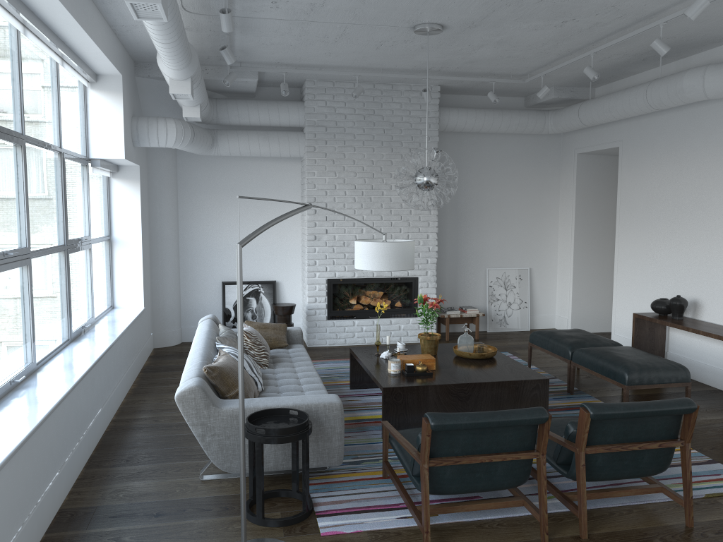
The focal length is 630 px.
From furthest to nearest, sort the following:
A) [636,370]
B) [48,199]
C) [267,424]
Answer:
[48,199], [636,370], [267,424]

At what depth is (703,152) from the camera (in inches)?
240

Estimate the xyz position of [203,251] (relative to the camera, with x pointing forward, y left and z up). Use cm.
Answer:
(793, 200, 25)

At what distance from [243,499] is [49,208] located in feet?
82.5

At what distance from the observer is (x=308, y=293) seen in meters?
7.63

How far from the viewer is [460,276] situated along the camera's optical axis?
863 centimetres

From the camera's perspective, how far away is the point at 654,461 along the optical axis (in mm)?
3397

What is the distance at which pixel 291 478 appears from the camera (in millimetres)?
3661

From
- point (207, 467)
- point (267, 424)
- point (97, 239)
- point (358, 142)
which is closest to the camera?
point (267, 424)

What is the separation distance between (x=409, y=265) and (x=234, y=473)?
1.78 m

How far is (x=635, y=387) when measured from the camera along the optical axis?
4915 millimetres

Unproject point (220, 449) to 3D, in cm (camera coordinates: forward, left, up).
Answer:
(364, 82, -104)

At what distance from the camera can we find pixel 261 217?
316 inches

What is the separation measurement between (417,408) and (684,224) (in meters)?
3.70

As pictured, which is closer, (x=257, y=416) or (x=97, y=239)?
(x=257, y=416)

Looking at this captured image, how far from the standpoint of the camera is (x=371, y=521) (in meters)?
3.37

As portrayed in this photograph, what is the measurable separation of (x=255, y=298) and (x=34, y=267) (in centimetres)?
1991

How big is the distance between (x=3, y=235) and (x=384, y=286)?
825 inches

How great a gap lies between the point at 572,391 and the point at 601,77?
3786 mm

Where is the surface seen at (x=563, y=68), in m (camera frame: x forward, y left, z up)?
(6.80, -2.19, 2.20)

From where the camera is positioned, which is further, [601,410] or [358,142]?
[358,142]

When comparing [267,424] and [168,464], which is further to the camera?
[168,464]

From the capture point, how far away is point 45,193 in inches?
926
